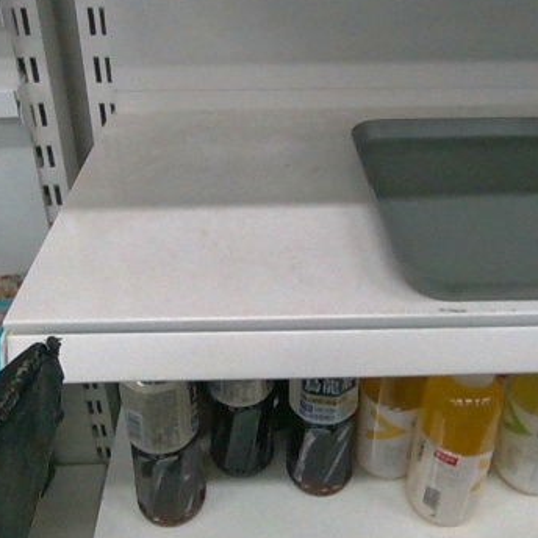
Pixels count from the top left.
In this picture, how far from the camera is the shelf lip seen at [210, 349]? The shelf lip seen at [210, 349] sits about 36cm away.
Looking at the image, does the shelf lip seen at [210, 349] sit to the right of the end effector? No
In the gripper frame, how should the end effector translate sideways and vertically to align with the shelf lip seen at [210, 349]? The alignment correction needed for the shelf lip seen at [210, 349] in the gripper's own frame is 3cm left and 18cm down.
